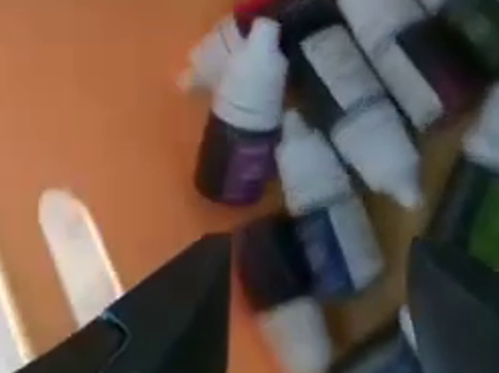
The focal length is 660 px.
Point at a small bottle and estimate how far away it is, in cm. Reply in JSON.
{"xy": [240, 136], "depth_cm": 16.5}
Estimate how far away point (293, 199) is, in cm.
16.7
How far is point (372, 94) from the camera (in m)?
0.16
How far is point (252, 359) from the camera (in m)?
0.16
